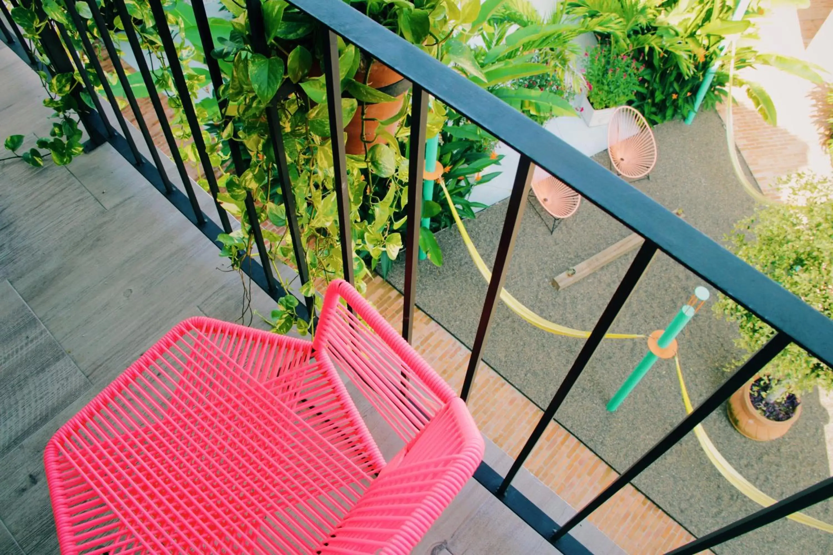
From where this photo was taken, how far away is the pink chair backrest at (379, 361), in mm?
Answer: Roughly 1857 mm from the viewpoint.
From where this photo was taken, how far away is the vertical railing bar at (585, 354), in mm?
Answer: Roughly 1730 mm from the viewpoint.
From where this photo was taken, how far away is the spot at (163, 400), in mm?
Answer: Roughly 1941 mm from the viewpoint.
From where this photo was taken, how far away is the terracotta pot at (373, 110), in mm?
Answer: Roughly 2102 mm from the viewpoint.
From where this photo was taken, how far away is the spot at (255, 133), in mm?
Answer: Roughly 1982 mm from the viewpoint.
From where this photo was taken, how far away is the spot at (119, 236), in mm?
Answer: Roughly 2597 mm from the viewpoint.
